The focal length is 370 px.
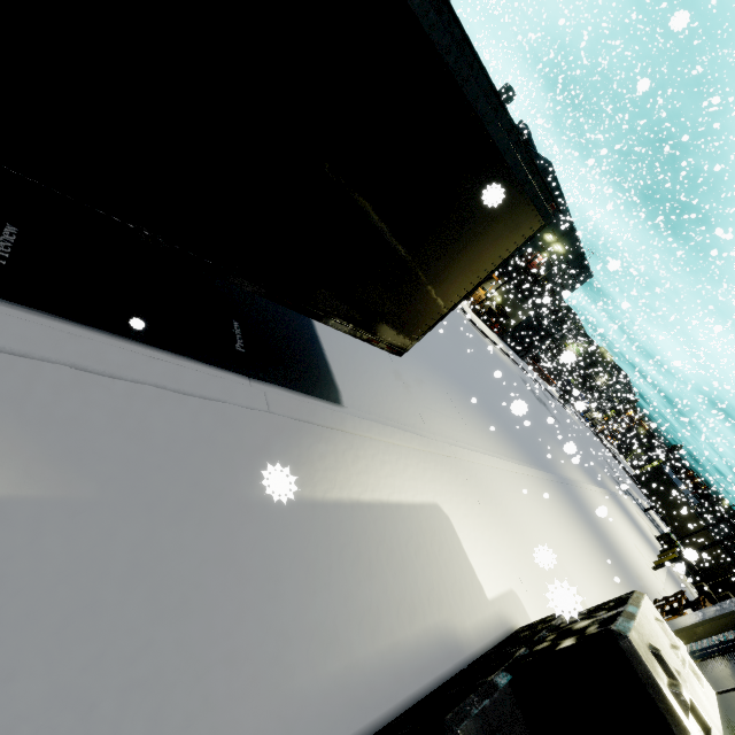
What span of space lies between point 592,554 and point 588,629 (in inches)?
419

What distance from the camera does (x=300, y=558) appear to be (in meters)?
3.42

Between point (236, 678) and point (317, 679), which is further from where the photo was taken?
point (317, 679)

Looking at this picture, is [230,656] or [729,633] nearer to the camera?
[230,656]

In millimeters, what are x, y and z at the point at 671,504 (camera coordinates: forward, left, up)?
(37375, -30893, -13957)

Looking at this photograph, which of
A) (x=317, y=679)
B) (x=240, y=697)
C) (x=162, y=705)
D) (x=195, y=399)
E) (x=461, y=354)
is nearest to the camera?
(x=162, y=705)

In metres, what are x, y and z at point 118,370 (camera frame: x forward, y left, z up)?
(3.23, 2.18, -0.03)

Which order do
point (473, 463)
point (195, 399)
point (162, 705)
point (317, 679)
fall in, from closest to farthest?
point (162, 705) < point (317, 679) < point (195, 399) < point (473, 463)

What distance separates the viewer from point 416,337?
18.1ft

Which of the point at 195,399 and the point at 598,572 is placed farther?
the point at 598,572

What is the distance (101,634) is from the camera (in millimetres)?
2104

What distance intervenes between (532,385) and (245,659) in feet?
135

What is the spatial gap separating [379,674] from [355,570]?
0.87m

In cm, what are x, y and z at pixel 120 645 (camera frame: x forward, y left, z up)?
(213, 144, -161)

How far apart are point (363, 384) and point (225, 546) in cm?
488

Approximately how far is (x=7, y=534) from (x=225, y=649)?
1510mm

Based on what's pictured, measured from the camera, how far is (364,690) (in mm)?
3062

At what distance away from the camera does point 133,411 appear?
10.3 feet

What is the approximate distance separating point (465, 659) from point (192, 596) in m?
3.38

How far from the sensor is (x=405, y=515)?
5195 millimetres

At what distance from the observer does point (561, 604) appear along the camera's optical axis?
1.80 meters

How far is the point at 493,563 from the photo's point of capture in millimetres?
6223

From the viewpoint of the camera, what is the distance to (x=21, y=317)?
3105 millimetres
